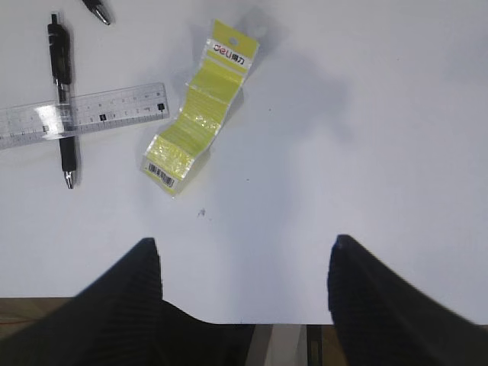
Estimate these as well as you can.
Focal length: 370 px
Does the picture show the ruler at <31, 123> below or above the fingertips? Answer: above
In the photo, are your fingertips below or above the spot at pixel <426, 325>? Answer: above
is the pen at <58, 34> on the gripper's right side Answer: no
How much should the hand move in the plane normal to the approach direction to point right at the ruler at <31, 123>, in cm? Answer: 18.3 left, then 2.9 down
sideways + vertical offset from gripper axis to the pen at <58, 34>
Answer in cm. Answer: 14.8 left, then 4.5 up
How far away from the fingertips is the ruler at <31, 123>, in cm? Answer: 29.4
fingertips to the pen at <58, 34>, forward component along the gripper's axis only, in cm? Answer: 23.6
